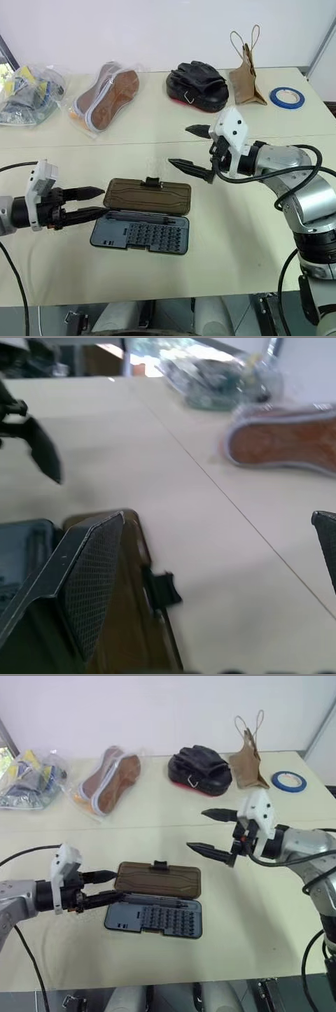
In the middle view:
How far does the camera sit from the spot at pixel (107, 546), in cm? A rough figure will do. The spot at pixel (107, 546) appears at a camera distance of 9 cm.
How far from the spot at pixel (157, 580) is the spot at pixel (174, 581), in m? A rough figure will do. The straight-line distance between the spot at pixel (174, 581) and the spot at pixel (157, 580) is 0.02 m.
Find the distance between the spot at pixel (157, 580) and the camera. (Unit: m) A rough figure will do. The spot at pixel (157, 580) lies at roughly 0.26 m from the camera.
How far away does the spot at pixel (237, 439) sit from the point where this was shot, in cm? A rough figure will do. In camera coordinates, the spot at pixel (237, 439) has a depth of 42 cm.
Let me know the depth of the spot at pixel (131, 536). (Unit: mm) From where the picture was taken, the spot at pixel (131, 536) is about 297 mm away.
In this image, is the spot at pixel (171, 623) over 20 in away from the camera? Nope
